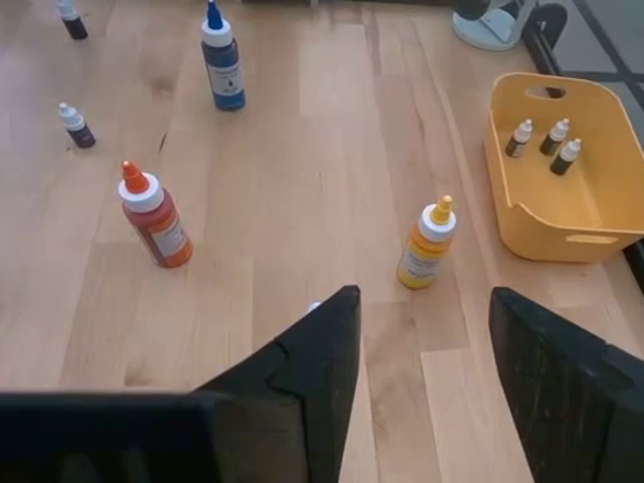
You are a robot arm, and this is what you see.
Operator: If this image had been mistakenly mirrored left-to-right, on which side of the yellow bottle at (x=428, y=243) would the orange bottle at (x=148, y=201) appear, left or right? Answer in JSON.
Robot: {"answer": "right"}
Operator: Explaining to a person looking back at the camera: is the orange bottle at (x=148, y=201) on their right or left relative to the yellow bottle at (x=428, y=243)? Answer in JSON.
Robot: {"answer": "right"}
